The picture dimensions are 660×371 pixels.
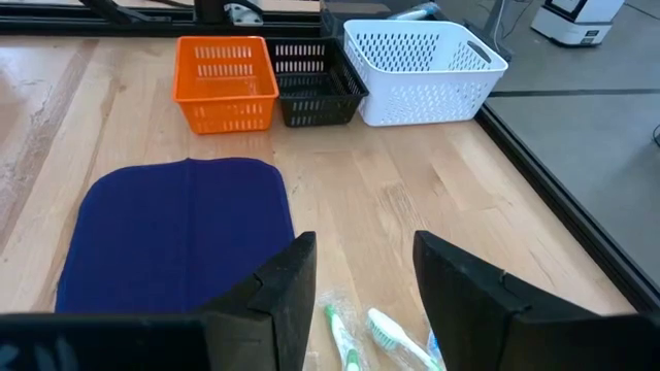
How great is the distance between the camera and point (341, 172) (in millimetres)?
381

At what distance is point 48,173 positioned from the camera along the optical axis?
330 mm

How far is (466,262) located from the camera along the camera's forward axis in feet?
0.262

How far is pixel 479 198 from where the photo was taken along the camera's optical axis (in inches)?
14.84

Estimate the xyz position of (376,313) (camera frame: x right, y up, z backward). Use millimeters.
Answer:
(35, -97, -255)

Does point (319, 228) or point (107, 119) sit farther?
point (107, 119)

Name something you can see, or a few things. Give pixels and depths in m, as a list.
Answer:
- black basket [322, 85]: 0.508 m
- orange basket [224, 83]: 0.474 m

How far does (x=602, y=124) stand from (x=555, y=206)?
2.440 meters

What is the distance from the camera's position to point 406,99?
0.412 meters

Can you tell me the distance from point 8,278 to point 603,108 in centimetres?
310.0

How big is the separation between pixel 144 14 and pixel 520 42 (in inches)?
131.91

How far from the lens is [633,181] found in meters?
1.822

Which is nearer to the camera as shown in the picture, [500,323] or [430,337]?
[500,323]

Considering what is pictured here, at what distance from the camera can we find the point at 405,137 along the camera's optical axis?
0.437m

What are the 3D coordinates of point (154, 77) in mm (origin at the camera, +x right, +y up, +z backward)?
(-249, 154, -465)

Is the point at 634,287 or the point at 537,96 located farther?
the point at 537,96

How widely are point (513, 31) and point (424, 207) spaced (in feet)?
11.729

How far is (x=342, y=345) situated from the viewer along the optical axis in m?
0.249
